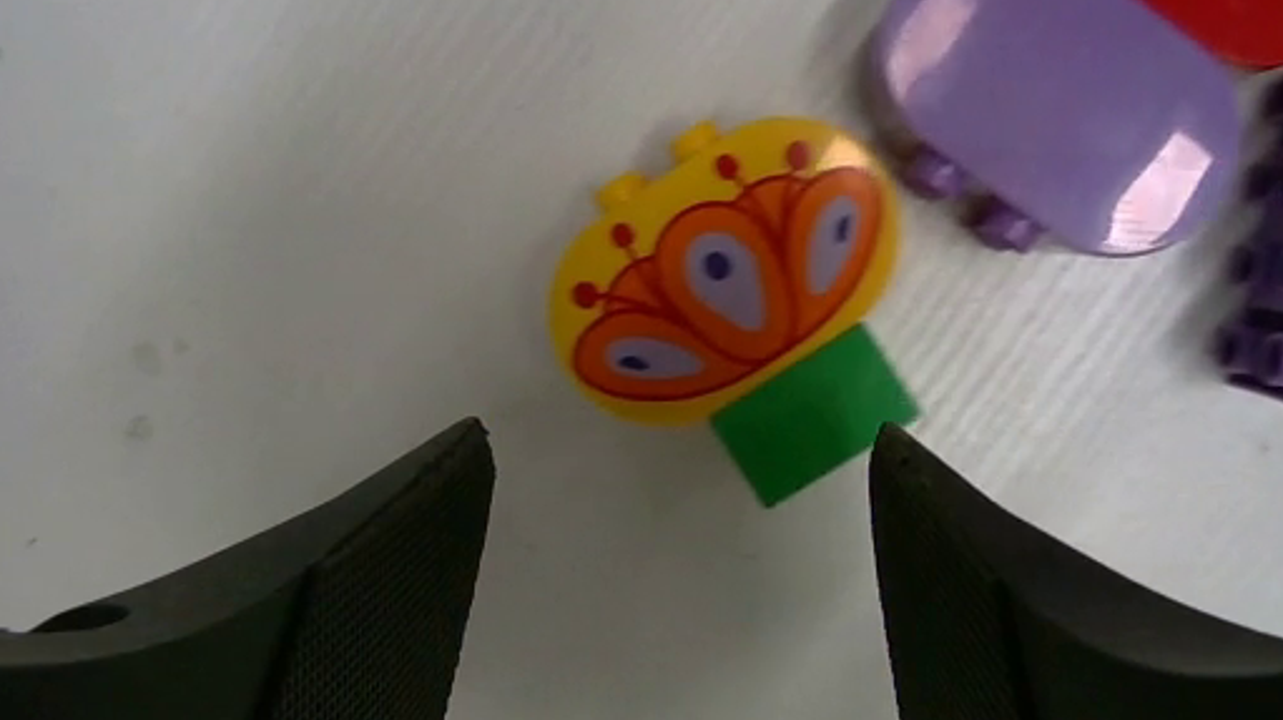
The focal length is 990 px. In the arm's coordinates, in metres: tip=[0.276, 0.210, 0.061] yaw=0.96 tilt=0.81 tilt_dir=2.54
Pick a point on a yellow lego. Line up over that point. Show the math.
Yellow lego: at (724, 269)
Going straight down, the gripper lands at: (680, 423)
Offset right in the image ≈ 0.007 m
Offset up in the image ≈ 0.026 m
Image right, in the arm's axes = (cos(yaw), sin(yaw)) = (cos(0.96), sin(0.96)) = (0.574, 0.819)
Image up, in the arm's axes = (-sin(yaw), cos(yaw)) = (-0.819, 0.574)
Move = offset right × image right + offset up × image up = 0.007 × (0.574, 0.819) + 0.026 × (-0.819, 0.574) = (-0.017, 0.021) m
Target = tip + move = (0.276, 0.210) + (-0.017, 0.021) = (0.259, 0.231) m
Distance to move = √((-0.017)² + 0.021²) = 0.027 m
Lined up already (within 0.02 m)? 0.027 ≥ 0.02, so no
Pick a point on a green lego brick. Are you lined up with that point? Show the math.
Green lego brick: at (819, 415)
Going straight down, the gripper lands at: (680, 423)
Offset right in the image ≈ 0.023 m
Offset up in the image ≈ 0.002 m
Image right, in the arm's axes = (cos(yaw), sin(yaw)) = (cos(0.96), sin(0.96)) = (0.574, 0.819)
Image up, in the arm's axes = (-sin(yaw), cos(yaw)) = (-0.819, 0.574)
Move = offset right × image right + offset up × image up = 0.023 × (0.574, 0.819) + 0.002 × (-0.819, 0.574) = (0.012, 0.020) m
Target = tip + move = (0.276, 0.210) + (0.012, 0.020) = (0.288, 0.230) m
Distance to move = √(0.012² + 0.020²) = 0.023 m
Lined up (within 0.02 m)? 0.023 ≥ 0.02, so no
